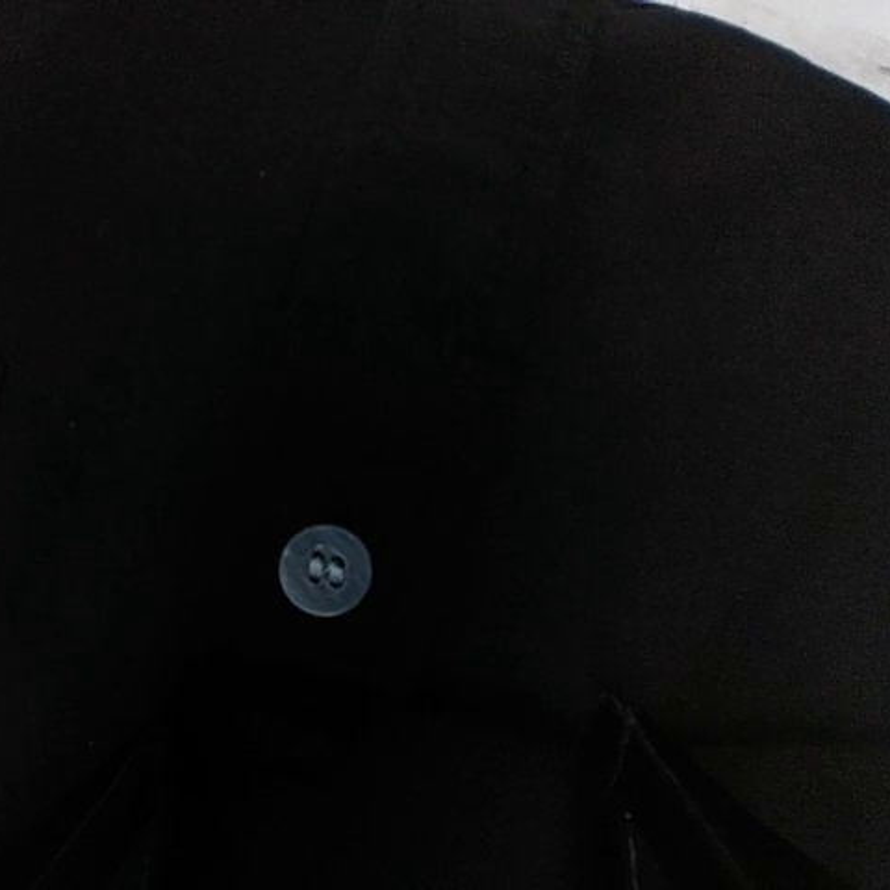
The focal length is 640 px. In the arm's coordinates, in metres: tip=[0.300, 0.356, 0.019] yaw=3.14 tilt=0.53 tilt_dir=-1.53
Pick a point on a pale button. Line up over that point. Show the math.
Pale button: pixel (325, 570)
Where the gripper would land: (383, 764)
Gap right in the picture ≈ -0.008 m
Gap up in the picture ≈ 0.032 m
Picture right, in the arm's axes = (cos(yaw), sin(yaw)) = (cos(3.14), sin(3.14)) = (-1.000, 0.002)
Picture up, in the arm's axes = (-sin(yaw), cos(yaw)) = (-0.002, -1.000)
Move = gap right × picture right + gap up × picture up = -0.008 × (-1.000, 0.002) + 0.032 × (-0.002, -1.000) = (0.008, -0.032) m
New position = tip + move = (0.300, 0.356) + (0.008, -0.032) = (0.308, 0.324) m
Length of the move = √(0.008² + (-0.032)²) = 0.033 m
Lined up before the move (within 0.02 m)? 0.033 ≥ 0.02, so no
